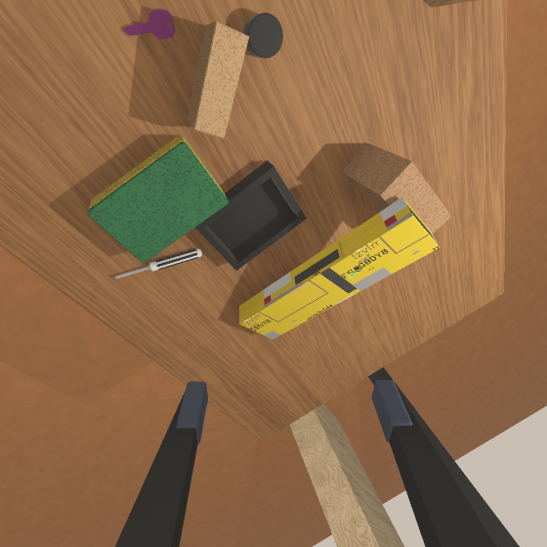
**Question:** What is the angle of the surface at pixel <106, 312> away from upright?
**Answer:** Approximately 90 deg.

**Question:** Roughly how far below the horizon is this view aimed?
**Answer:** Approximately 52 deg.

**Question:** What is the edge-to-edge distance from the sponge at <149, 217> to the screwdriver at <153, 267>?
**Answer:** Approximately 1.8 centimetres.

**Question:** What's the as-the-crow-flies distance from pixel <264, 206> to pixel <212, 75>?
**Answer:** Approximately 15.7 centimetres.

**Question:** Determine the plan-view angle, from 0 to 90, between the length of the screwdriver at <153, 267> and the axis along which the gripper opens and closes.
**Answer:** Approximately 10 deg.

